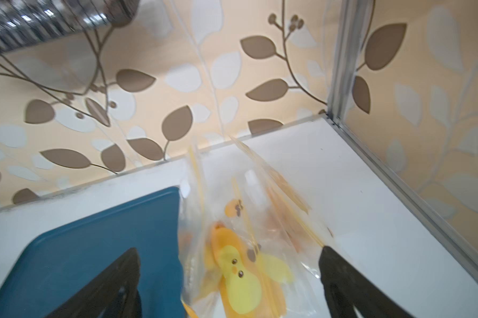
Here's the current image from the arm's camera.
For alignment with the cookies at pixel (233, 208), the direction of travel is right.
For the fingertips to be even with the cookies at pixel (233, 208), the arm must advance 8.4 in.
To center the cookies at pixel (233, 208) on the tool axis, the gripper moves 0.5 in right and 6.3 in down.
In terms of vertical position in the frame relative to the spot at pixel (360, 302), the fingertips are further up.
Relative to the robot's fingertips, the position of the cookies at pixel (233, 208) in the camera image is higher.
